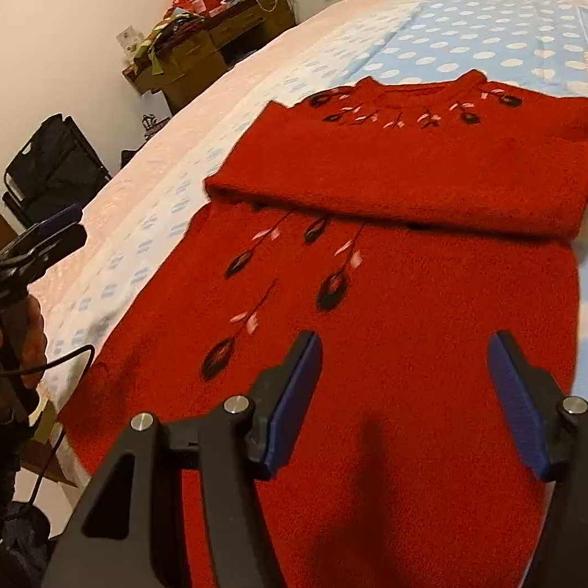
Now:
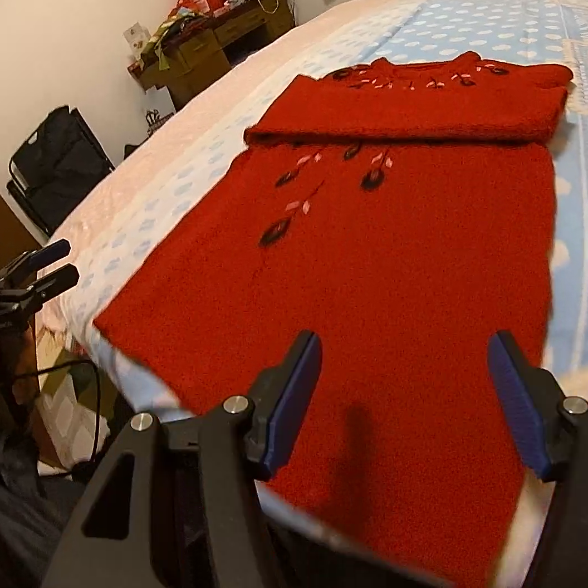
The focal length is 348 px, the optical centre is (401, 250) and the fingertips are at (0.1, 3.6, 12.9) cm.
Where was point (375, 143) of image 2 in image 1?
[344, 220]
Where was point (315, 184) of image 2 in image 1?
[267, 282]
